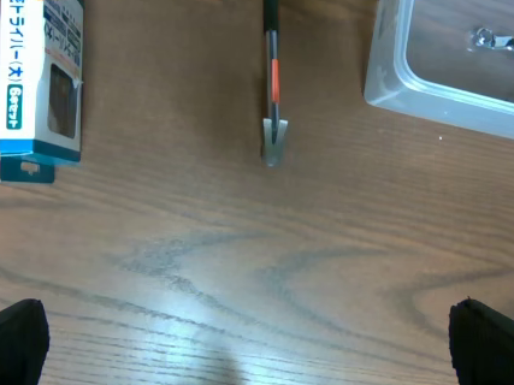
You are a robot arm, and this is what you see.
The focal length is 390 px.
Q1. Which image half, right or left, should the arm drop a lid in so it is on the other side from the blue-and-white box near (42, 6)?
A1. right

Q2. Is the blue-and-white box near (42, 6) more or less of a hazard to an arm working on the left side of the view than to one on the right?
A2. more

